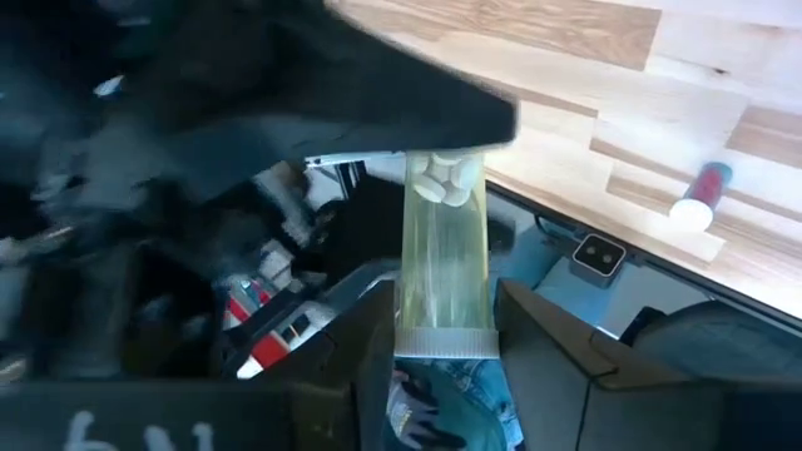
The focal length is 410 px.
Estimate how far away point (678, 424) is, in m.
0.042
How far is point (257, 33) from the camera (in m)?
0.103
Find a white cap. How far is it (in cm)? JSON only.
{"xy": [692, 213], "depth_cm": 30.0}
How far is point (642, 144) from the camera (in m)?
0.359
